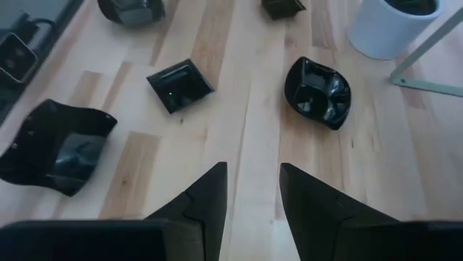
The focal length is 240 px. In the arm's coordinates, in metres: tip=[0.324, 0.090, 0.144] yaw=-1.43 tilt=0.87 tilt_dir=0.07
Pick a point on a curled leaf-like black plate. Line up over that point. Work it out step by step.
Curled leaf-like black plate: pixel (48, 159)
Going straight down, the gripper lands at: (231, 222)
Gap right in the image ≈ -0.191 m
Gap up in the image ≈ 0.055 m
Image right, in the arm's axes = (cos(yaw), sin(yaw)) = (cos(-1.43), sin(-1.43)) = (0.140, -0.990)
Image up, in the arm's axes = (-sin(yaw), cos(yaw)) = (0.990, 0.140)
Move = gap right * image right + gap up * image up = -0.191 * (0.140, -0.990) + 0.055 * (0.990, 0.140) = (0.028, 0.197) m
Goal = tip + move = (0.324, 0.090) + (0.028, 0.197) = (0.352, 0.287) m
Length of the move = sqrt(0.028^2 + 0.197^2) = 0.199 m
Lined up to begin with (within 0.02 m)? 0.199 >= 0.02, so no
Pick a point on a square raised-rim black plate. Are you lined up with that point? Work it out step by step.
Square raised-rim black plate: pixel (181, 85)
Going straight down, the gripper lands at: (231, 222)
Gap right in the image ≈ -0.066 m
Gap up in the image ≈ 0.161 m
Image right, in the arm's axes = (cos(yaw), sin(yaw)) = (cos(-1.43), sin(-1.43)) = (0.140, -0.990)
Image up, in the arm's axes = (-sin(yaw), cos(yaw)) = (0.990, 0.140)
Move = gap right * image right + gap up * image up = -0.066 * (0.140, -0.990) + 0.161 * (0.990, 0.140) = (0.150, 0.088) m
Goal = tip + move = (0.324, 0.090) + (0.150, 0.088) = (0.474, 0.178) m
Length of the move = sqrt(0.150^2 + 0.088^2) = 0.174 m
Lined up (within 0.02 m)? 0.174 >= 0.02, so no
